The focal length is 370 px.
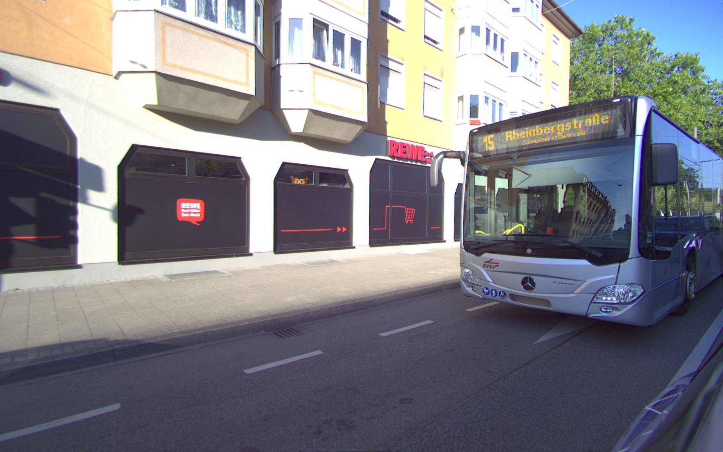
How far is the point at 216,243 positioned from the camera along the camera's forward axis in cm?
923

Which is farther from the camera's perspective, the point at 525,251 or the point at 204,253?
the point at 204,253

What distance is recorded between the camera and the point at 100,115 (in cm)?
752

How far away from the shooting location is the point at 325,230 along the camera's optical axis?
37.8ft

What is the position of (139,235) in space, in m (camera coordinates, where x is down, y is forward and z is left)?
(0.29, 8.12, 4.71)

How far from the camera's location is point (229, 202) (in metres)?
9.45

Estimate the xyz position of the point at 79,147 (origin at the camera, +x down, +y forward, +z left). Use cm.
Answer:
(-140, 731, 542)

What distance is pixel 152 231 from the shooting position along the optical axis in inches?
326

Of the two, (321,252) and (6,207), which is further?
(321,252)

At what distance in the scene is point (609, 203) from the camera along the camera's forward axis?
17.8 ft

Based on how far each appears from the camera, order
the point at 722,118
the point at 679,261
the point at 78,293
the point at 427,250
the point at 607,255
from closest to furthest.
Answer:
the point at 607,255
the point at 679,261
the point at 78,293
the point at 427,250
the point at 722,118

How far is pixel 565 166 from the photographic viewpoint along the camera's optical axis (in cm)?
501

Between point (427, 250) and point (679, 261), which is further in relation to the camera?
point (427, 250)

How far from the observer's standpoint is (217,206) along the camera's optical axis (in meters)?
9.23

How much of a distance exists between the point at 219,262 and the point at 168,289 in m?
2.39

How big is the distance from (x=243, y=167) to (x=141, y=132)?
241cm

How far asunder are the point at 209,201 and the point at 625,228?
8.25 metres

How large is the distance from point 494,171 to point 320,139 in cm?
595

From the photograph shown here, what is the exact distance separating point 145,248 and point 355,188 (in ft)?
20.7

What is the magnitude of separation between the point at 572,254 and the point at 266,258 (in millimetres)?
7502

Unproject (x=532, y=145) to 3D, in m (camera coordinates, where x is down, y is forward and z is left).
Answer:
(-1.01, 5.17, -2.43)

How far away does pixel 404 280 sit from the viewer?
26.7ft

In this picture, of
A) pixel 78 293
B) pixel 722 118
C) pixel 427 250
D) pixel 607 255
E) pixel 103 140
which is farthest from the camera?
pixel 722 118
